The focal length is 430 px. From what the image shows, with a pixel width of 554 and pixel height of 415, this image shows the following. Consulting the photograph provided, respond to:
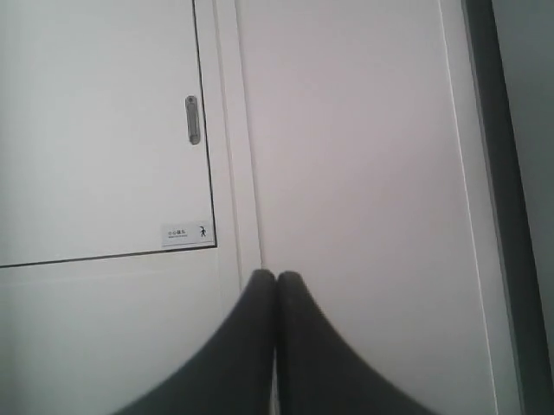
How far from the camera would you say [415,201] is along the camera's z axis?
3.776 feet

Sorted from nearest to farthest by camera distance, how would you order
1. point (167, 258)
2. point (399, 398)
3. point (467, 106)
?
point (399, 398)
point (467, 106)
point (167, 258)

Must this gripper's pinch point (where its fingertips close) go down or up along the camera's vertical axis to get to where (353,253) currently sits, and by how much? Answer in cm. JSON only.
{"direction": "down", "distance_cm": 14.5}

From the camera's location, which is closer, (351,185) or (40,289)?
(351,185)

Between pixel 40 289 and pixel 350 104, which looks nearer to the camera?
pixel 350 104

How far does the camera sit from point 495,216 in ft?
3.581

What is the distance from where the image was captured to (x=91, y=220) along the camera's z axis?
4.234 ft

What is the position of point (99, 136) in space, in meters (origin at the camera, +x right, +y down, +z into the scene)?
(-0.530, -0.159, 1.294)

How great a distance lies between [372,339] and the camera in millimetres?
1142

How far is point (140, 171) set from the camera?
1.275m

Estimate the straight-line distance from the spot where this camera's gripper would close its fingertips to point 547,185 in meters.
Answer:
1.077

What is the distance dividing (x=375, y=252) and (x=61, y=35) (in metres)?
1.149

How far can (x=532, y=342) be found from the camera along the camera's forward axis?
40.51 inches

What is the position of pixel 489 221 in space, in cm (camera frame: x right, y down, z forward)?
(55.2, 8.5, 111.2)

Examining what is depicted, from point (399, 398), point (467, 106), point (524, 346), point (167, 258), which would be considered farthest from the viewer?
point (167, 258)

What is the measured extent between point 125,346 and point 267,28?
1.012 meters

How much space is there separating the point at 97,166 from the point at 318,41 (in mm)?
751

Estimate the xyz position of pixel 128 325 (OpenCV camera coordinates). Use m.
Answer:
(-0.428, 0.397, 1.249)

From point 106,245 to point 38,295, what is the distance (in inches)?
10.09

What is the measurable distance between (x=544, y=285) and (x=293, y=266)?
613 millimetres

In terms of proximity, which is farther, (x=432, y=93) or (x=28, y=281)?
(x=28, y=281)

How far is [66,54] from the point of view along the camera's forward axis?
132.5 cm

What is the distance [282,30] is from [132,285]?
86.5 centimetres

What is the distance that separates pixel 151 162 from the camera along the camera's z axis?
127.2cm

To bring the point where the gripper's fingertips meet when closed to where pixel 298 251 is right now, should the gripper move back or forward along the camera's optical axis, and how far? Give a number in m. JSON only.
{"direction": "forward", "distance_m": 1.073}

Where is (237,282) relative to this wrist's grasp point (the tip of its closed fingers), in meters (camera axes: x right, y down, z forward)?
(-0.108, 0.234, 1.096)

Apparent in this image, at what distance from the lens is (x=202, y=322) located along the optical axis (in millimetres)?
1218
